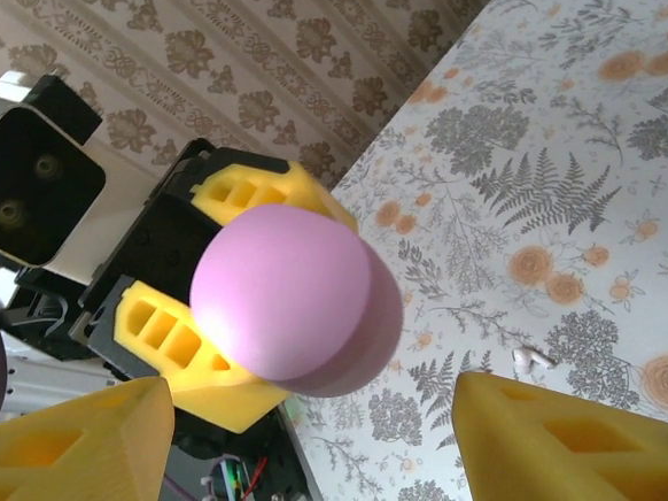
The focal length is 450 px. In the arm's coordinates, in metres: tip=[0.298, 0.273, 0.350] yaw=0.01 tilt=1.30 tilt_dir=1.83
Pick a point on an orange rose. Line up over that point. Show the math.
Orange rose: pixel (529, 266)
Going straight down, the gripper lands at: (313, 395)
Error right in the image ≈ -0.007 m (as if seen from straight overhead; perspective puts the point's pixel right of the landing spot)
Error up in the image ≈ 0.232 m
Image right, in the arm's axes = (cos(yaw), sin(yaw)) = (cos(0.01), sin(0.01)) = (1.000, 0.010)
Image up, in the arm's axes = (-sin(yaw), cos(yaw)) = (-0.010, 1.000)
Move = error right × image right + error up × image up = -0.007 × (1.000, 0.010) + 0.232 × (-0.010, 1.000) = (-0.009, 0.232) m
New position = tip + move = (0.298, 0.273) + (-0.009, 0.232) = (0.289, 0.505) m
Length of the move = √((-0.009)² + 0.232²) = 0.232 m
Lined up already (within 0.02 m)? 0.232 ≥ 0.02, so no
